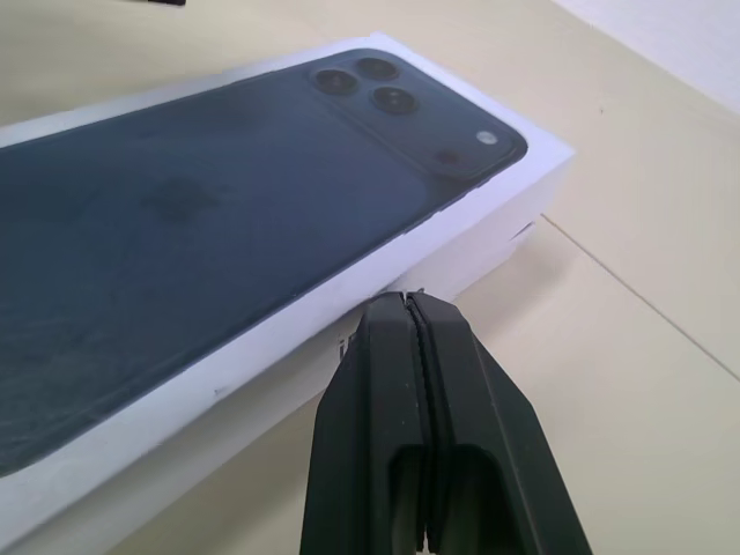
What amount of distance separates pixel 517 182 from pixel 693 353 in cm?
10.7

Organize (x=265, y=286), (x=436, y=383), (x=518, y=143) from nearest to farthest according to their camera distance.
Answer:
1. (x=436, y=383)
2. (x=265, y=286)
3. (x=518, y=143)

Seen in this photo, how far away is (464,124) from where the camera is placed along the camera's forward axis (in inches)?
5.46

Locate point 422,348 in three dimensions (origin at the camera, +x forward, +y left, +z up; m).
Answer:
(0.074, -0.009, -0.012)

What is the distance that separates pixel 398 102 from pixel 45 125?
96 mm

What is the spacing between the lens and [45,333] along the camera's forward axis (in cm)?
7.9

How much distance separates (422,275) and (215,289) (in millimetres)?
48

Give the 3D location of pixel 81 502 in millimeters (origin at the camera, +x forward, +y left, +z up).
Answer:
(70, 44, -35)

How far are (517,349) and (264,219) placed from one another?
9.3 centimetres

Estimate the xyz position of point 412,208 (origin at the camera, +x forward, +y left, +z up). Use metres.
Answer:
(0.111, -0.012, 0.017)

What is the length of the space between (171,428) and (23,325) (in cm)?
3.2

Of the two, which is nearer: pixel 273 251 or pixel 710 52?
pixel 273 251

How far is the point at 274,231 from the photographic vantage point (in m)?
0.099

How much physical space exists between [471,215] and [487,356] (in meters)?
0.051

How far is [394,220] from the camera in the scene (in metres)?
0.107

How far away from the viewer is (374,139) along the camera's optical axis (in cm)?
12.7

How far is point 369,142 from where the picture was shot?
12.6cm

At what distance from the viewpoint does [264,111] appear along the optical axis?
0.129m

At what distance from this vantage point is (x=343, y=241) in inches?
3.95

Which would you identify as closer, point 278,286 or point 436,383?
point 436,383

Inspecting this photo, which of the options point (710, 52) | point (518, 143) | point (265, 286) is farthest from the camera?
point (710, 52)

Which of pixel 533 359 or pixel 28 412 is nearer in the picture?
pixel 28 412

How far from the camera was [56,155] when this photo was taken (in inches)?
4.17
